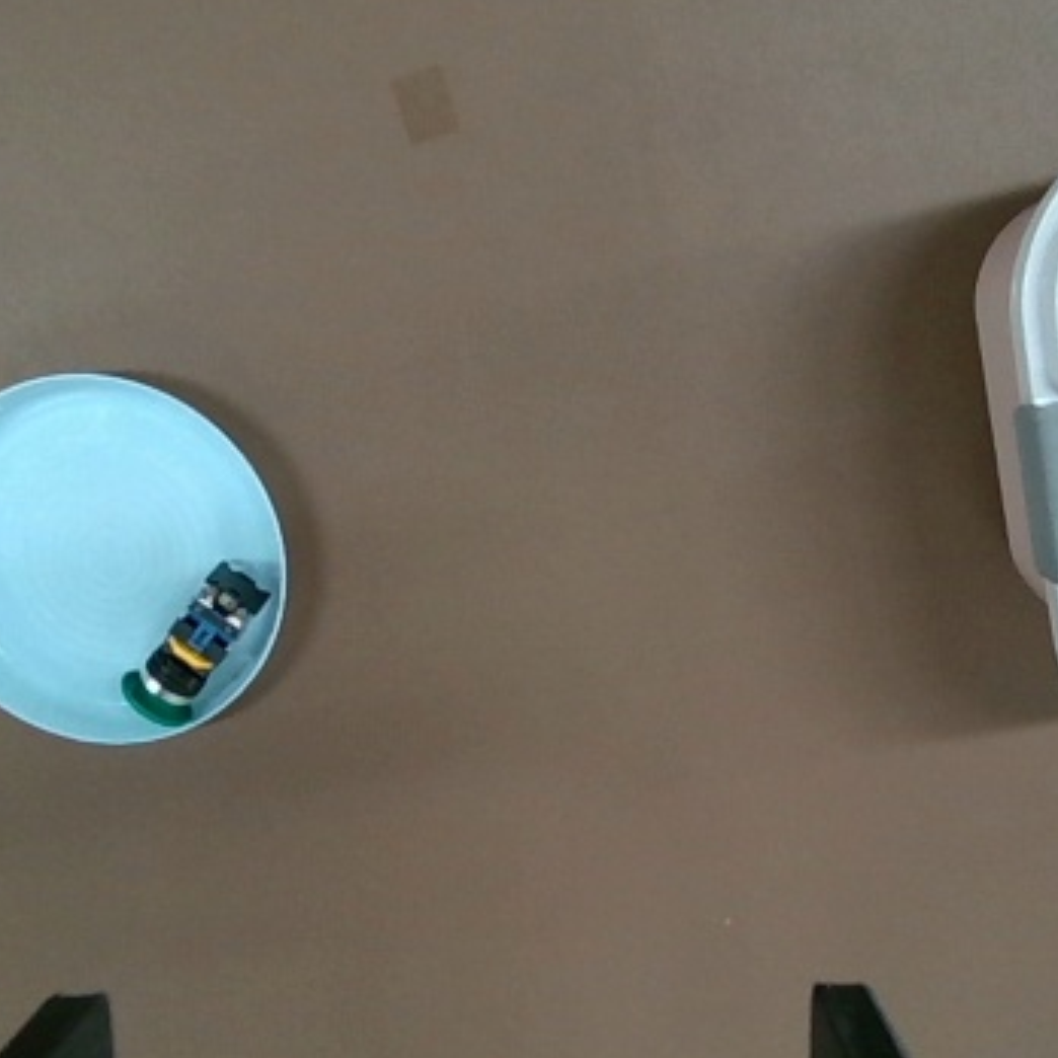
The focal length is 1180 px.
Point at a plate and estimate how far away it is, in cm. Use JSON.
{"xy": [80, 506], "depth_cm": 58.1}
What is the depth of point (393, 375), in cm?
56.1
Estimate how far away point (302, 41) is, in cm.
52.7
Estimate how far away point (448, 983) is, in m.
0.638
